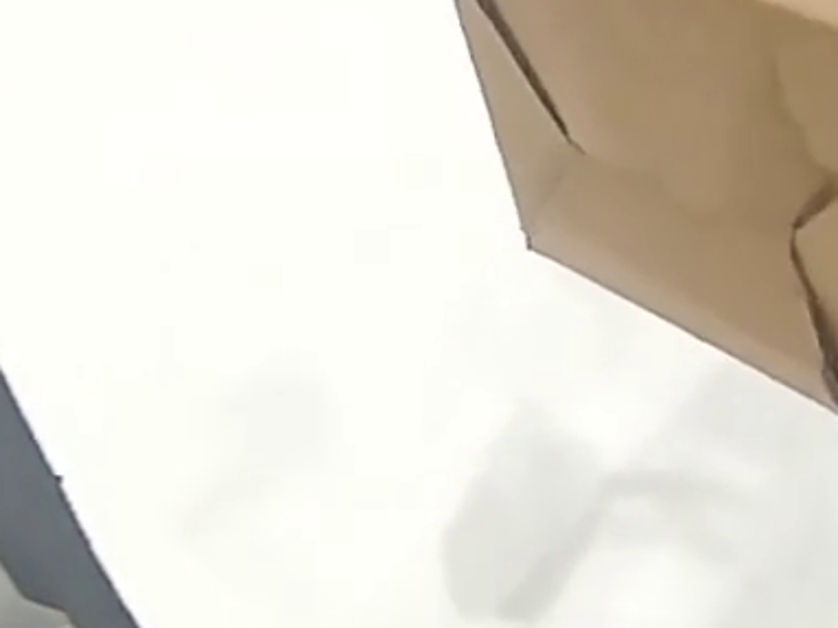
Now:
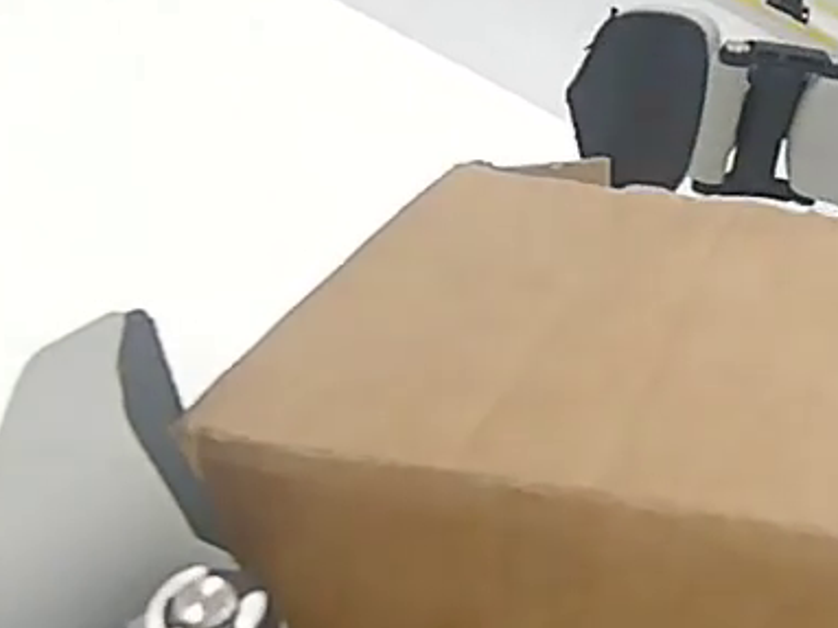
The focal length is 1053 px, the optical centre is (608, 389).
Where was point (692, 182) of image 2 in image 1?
out of view
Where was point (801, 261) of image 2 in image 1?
moved
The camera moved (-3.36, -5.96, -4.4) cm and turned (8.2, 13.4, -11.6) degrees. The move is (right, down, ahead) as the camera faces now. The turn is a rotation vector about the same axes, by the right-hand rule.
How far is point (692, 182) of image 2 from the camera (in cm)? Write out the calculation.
Match in image 1: out of view, so can't triangulate
Depth by eye ≈ 35.0 cm
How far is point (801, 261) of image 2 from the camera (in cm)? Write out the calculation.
Match in image 1: it moved, so can't triangulate
Depth by eye ≈ 11.7 cm
